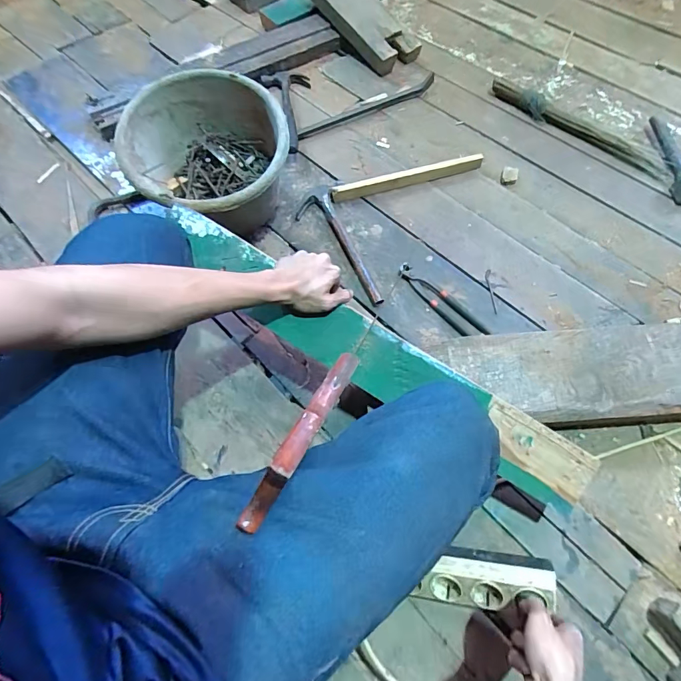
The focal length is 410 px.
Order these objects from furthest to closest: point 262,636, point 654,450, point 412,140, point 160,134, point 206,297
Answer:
1. point 412,140
2. point 160,134
3. point 654,450
4. point 206,297
5. point 262,636

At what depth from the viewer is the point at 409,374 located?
593mm

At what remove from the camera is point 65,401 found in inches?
17.43

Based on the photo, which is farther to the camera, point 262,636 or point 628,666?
point 628,666

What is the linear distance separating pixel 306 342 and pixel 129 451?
271mm

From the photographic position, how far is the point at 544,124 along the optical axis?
89.5 cm

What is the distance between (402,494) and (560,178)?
81.9cm

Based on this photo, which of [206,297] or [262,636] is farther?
[206,297]

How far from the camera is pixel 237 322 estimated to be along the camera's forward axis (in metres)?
0.820

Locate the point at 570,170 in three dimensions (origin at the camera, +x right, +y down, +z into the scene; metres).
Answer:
(0.535, -0.393, 0.854)

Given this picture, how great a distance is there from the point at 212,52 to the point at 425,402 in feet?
3.670

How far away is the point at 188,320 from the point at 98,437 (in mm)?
139

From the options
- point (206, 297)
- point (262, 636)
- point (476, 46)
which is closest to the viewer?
point (262, 636)

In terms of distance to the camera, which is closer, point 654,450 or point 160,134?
point 654,450

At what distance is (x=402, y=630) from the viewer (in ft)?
2.030

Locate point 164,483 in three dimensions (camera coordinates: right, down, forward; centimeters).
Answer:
(-16.8, 13.6, 44.7)

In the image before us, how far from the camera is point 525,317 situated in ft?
2.446

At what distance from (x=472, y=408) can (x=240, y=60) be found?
107.6 cm

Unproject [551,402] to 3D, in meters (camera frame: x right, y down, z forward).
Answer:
(0.329, 0.094, 0.615)

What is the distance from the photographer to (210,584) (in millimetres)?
388

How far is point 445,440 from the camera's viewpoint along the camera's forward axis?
45.3 cm

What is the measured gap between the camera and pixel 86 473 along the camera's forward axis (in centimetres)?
43.4

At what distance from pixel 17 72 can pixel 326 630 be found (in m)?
1.543
